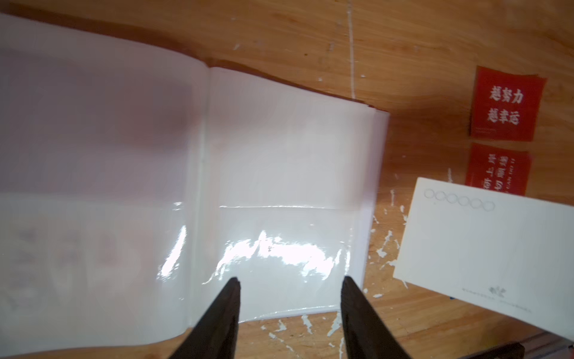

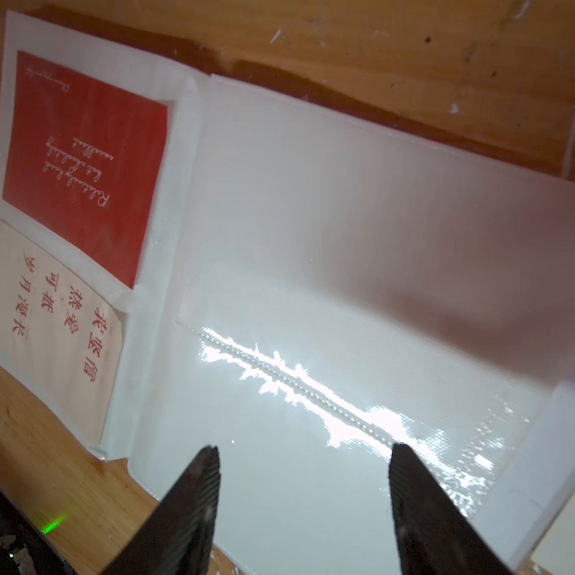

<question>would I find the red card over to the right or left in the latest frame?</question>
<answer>left</answer>
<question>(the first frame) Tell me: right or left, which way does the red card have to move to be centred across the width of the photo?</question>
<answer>left</answer>
